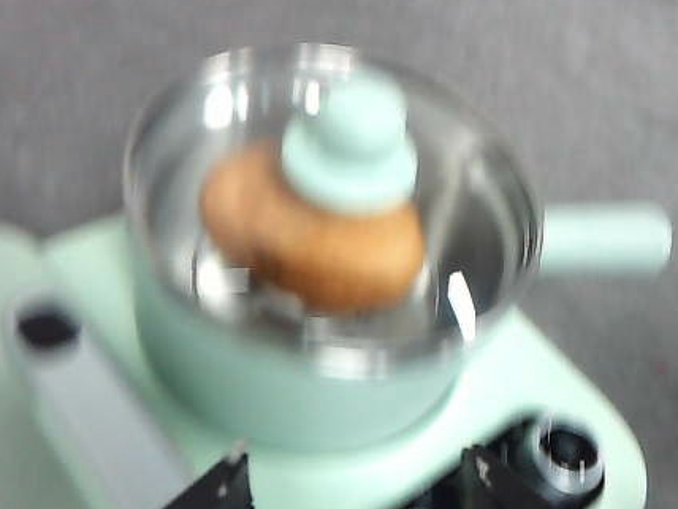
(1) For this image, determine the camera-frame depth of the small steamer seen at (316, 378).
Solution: about 9.3 inches
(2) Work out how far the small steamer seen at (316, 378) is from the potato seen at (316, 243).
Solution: about 2.3 inches
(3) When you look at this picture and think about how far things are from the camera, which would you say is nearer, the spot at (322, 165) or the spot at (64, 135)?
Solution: the spot at (322, 165)
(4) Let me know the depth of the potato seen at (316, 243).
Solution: about 10.7 inches
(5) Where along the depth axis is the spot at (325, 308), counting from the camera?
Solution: about 11.0 inches
